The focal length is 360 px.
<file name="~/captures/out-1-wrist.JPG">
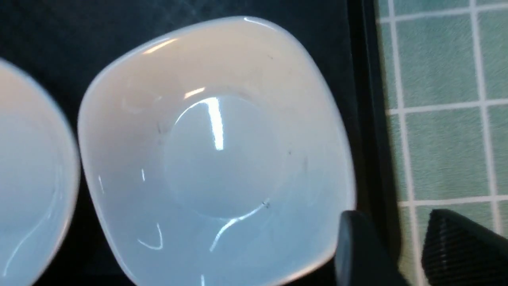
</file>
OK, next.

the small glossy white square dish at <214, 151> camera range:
193 millimetres.
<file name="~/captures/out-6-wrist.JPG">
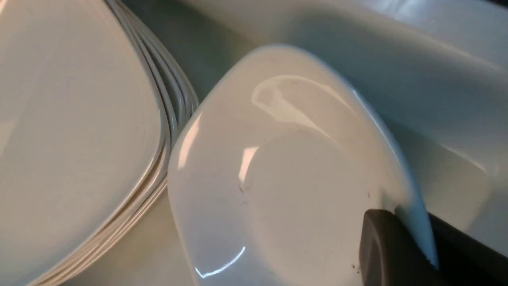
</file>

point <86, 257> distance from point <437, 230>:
264 millimetres.
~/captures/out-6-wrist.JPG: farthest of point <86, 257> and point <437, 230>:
Point <86, 257>.
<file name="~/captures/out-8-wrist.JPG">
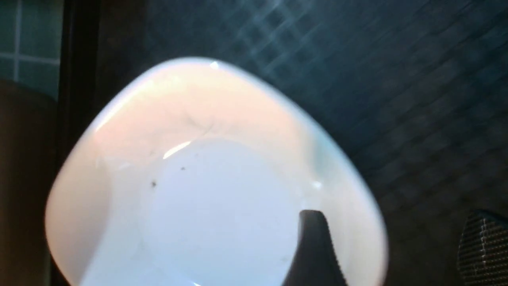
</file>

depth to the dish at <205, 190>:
157 millimetres.
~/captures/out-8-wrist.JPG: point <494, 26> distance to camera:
132 millimetres.
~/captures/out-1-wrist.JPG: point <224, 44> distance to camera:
173 millimetres.
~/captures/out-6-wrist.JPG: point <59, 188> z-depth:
291 millimetres.
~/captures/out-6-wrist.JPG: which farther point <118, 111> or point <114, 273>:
Point <114, 273>.
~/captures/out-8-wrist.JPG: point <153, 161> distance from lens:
157 millimetres.
